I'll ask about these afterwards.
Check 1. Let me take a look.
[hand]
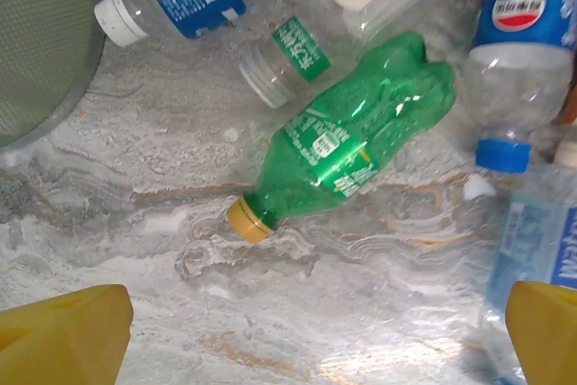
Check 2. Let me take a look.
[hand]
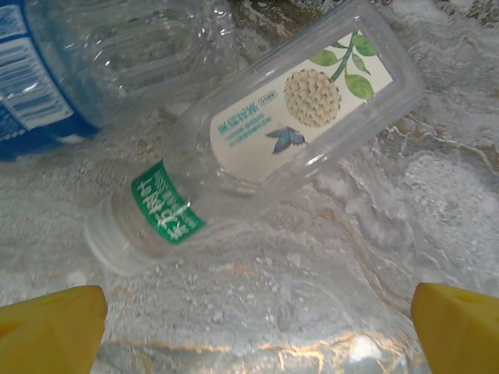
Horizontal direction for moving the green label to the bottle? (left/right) Right.
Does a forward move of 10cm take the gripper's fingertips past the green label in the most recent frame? Yep.
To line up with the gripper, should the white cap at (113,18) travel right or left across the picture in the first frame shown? Right.
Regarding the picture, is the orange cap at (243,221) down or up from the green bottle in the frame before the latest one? Down.
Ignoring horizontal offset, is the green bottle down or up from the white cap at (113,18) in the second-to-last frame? Down.
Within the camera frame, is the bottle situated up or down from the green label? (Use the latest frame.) Up.
